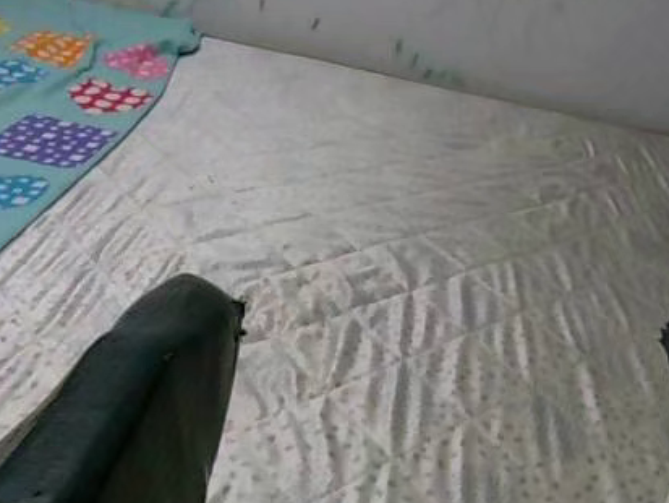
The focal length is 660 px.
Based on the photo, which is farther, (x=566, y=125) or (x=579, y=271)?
(x=566, y=125)

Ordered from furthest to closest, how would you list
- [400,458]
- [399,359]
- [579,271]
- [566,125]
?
[566,125] → [579,271] → [399,359] → [400,458]

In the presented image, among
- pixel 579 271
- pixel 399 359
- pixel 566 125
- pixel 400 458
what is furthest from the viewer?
pixel 566 125

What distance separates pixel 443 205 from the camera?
37.49 inches

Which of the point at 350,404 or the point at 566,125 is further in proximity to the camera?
the point at 566,125

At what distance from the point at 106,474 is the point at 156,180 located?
0.870 metres

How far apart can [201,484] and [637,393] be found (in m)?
0.684

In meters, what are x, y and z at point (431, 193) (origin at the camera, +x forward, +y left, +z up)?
(0.981, -0.146, 0.085)

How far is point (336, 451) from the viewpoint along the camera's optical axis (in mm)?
554

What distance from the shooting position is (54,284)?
69.5 cm

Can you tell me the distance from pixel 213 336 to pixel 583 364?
2.231 ft

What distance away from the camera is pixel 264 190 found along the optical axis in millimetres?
914

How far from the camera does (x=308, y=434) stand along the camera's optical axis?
0.568 metres

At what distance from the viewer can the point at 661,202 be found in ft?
3.540

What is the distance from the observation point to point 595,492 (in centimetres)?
54.9

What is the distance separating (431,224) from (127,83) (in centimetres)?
58.0

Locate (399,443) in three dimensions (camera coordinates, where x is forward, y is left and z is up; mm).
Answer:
(570, -57, -170)

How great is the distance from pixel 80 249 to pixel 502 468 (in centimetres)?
50.2

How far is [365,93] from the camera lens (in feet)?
4.248

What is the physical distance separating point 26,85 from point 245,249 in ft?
1.706

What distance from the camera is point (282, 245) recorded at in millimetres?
809

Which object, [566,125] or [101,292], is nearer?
[101,292]

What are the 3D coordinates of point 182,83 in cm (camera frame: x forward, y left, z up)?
(118.4, 26.0, 28.7)
